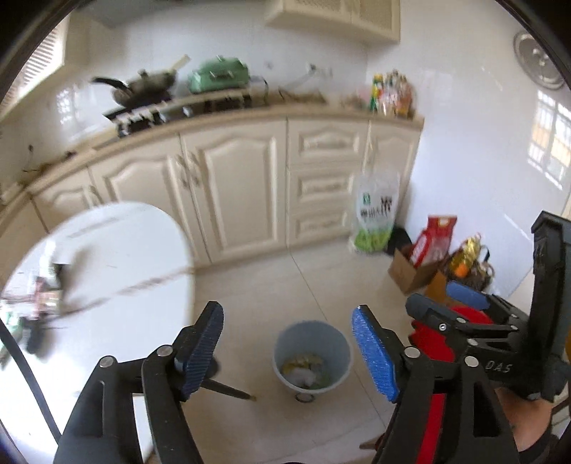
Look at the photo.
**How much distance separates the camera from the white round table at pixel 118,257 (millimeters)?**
274

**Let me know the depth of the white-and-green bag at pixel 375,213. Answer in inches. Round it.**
46

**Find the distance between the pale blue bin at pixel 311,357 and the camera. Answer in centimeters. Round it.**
79

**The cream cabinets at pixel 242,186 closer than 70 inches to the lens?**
Yes.

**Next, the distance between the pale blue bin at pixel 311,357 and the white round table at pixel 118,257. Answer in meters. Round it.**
0.74

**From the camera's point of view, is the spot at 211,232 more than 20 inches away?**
Yes.

